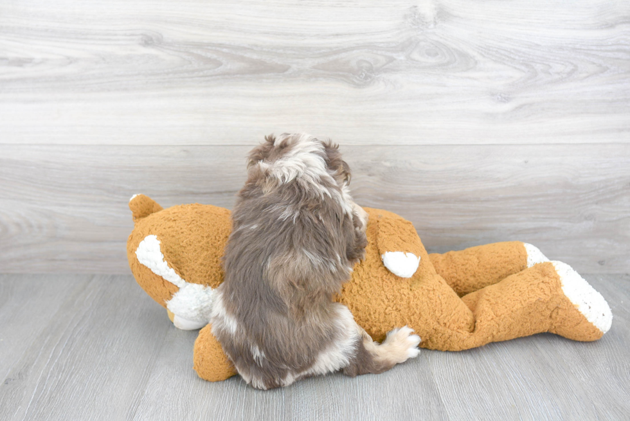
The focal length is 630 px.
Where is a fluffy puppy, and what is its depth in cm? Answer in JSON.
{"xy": [296, 270], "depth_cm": 68.7}
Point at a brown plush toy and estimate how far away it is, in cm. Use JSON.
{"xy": [374, 283], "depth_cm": 77.1}
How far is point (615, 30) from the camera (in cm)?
87.3
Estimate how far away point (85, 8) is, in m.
0.877
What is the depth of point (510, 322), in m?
0.777
